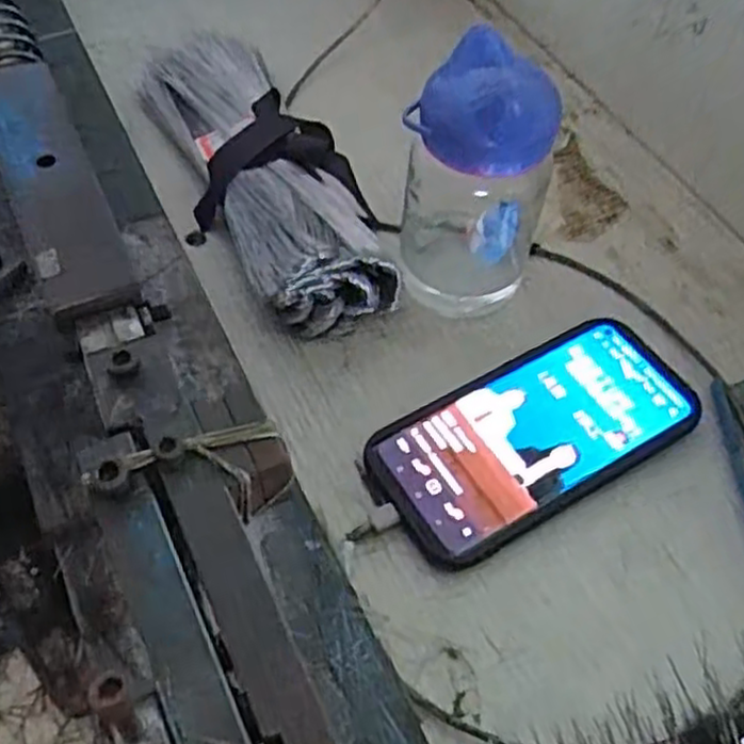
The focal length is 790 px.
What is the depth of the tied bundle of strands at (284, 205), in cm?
48.2
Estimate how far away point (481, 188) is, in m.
0.377
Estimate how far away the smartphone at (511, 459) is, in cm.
40.0
